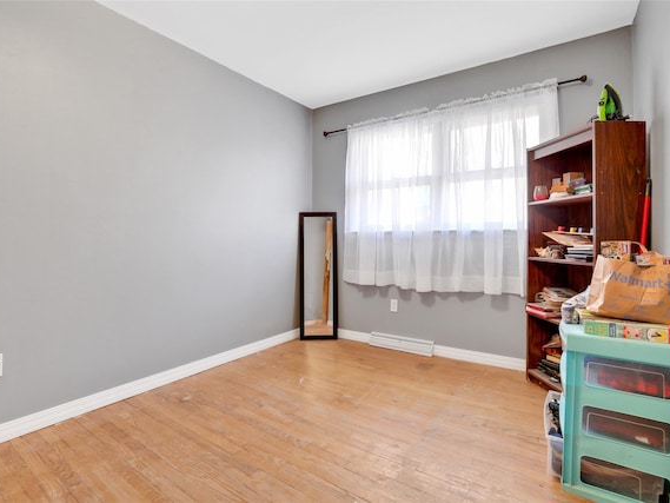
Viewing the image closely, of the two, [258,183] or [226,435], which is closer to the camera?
[226,435]

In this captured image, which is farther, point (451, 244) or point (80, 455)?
point (451, 244)

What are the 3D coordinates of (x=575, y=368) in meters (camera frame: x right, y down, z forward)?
(0.97, 0.47, 1.43)

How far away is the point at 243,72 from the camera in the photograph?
118 inches

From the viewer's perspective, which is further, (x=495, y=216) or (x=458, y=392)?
(x=495, y=216)

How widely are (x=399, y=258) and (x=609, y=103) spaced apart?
182cm

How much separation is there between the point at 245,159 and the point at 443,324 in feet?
7.62

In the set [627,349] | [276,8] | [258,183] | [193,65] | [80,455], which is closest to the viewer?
[627,349]

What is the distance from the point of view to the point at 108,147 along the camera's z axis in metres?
2.13

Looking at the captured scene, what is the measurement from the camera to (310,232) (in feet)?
12.3

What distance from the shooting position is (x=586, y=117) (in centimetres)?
255

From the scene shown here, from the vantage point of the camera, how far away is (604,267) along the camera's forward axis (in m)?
1.48

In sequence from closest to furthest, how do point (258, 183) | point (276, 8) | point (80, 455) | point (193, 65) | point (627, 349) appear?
point (627, 349) → point (80, 455) → point (276, 8) → point (193, 65) → point (258, 183)

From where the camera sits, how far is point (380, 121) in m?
3.37

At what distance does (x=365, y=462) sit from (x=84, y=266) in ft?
6.32

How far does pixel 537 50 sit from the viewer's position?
8.92 feet

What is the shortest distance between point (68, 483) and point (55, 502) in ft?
0.37

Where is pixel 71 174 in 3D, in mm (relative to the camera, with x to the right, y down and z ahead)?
(-1548, -448, 1959)

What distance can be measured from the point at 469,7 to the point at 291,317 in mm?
2954

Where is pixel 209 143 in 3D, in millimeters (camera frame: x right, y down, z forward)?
(-1030, -883, 2766)

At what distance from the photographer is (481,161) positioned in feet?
9.45

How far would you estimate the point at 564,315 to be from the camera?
168 centimetres

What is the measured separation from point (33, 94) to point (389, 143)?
8.66 feet
